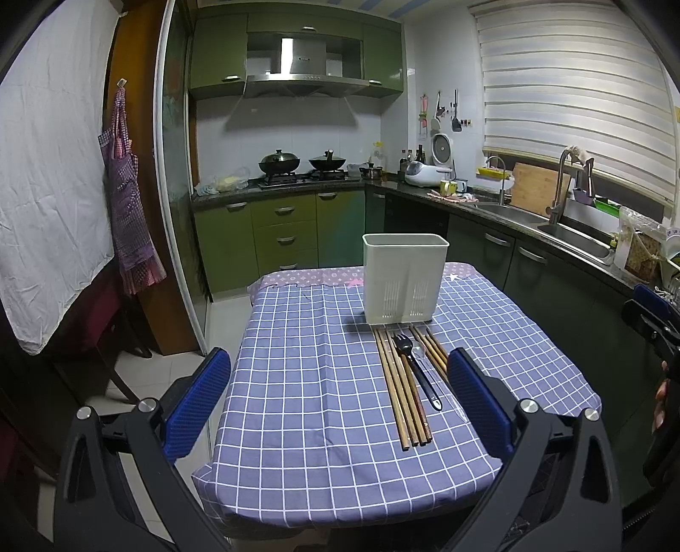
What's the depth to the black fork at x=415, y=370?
37.4cm
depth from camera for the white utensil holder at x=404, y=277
43.6cm
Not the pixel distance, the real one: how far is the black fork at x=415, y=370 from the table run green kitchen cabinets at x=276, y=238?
164.2cm
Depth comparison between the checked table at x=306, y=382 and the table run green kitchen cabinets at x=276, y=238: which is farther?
The table run green kitchen cabinets
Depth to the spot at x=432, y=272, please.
43.4cm
